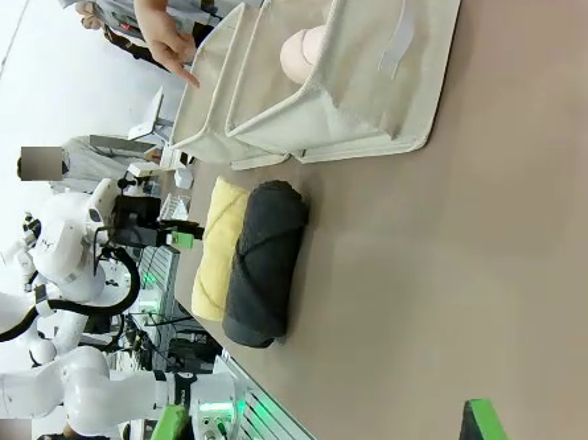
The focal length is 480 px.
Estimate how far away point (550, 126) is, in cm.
31.6
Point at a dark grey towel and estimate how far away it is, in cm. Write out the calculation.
Location: (276, 210)
Edge pixels: (250, 346), (281, 181)
Size in pixels = sqrt((281 - 250)^2 + (346 - 181)^2) = 168 px
Real size: about 21.0 cm
Depth = focal length * real size / size in pixels = 480 * 21.0 / 168 = 60.0 cm
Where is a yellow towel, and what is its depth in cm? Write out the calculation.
Location: (226, 209)
Edge pixels: (205, 319), (231, 185)
Size in pixels = sqrt((231 - 205)^2 + (319 - 185)^2) = 136 px
Real size: about 21.4 cm
Depth = focal length * real size / size in pixels = 480 * 21.4 / 136 = 75.5 cm
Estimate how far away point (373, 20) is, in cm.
37.0
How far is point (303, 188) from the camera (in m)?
0.639
